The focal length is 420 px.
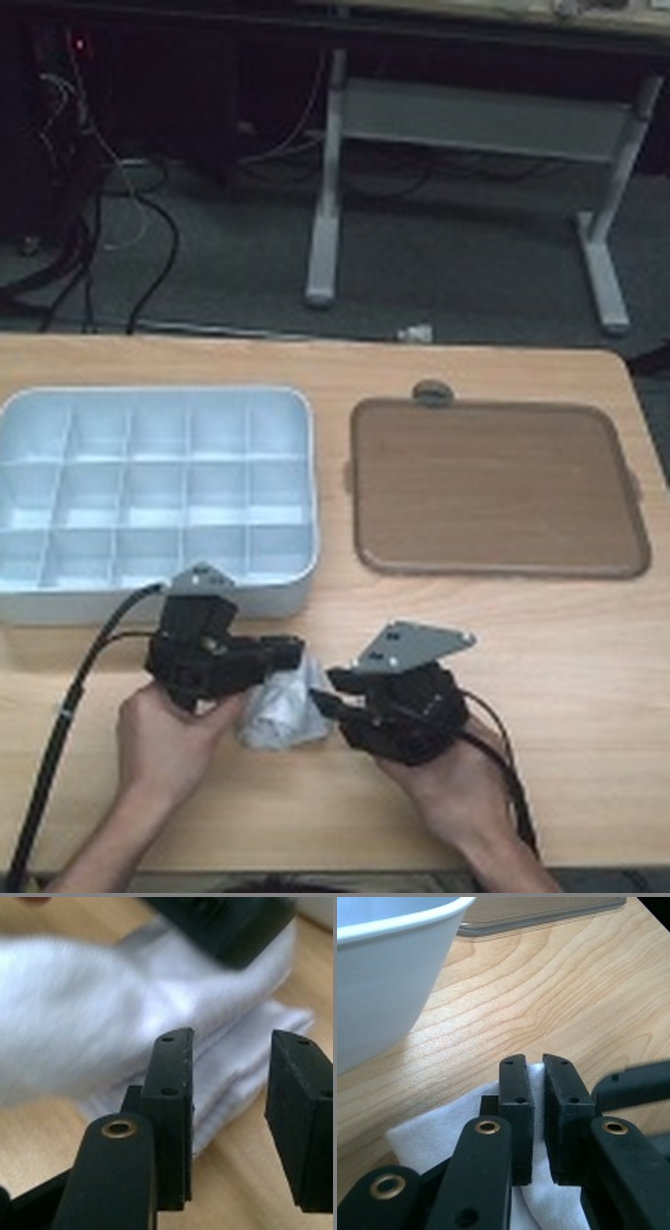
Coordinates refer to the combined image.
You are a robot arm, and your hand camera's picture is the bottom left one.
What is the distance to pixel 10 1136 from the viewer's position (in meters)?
0.15

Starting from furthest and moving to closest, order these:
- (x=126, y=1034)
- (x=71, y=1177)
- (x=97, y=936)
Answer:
1. (x=97, y=936)
2. (x=126, y=1034)
3. (x=71, y=1177)

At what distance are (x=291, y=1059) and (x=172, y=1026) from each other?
28mm

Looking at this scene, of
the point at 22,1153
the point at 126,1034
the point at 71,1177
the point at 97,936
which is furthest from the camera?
the point at 97,936

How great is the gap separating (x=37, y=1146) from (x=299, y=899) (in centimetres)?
14.0

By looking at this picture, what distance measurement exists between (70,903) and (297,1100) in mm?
165

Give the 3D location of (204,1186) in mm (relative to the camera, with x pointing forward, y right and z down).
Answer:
(132, 12, 39)

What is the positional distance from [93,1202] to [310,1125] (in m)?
0.04

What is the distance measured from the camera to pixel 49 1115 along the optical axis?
5.93 inches

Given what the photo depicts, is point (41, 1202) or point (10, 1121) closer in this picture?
point (41, 1202)

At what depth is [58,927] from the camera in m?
0.20

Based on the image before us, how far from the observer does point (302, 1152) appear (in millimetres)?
74

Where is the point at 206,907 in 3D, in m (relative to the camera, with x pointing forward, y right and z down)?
(0.107, 0.011, -0.040)

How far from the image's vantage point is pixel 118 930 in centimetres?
18.9

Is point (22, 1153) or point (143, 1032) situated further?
point (22, 1153)

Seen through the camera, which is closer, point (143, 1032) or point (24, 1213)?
point (24, 1213)

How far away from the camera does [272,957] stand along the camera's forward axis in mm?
121

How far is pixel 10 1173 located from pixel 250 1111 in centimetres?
8.2

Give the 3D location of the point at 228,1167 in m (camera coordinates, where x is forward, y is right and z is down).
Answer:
(0.134, 0.020, 0.033)

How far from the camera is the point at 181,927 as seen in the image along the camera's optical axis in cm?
11.2

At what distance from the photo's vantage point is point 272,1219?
12.5 centimetres

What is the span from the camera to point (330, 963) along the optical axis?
16.6 cm
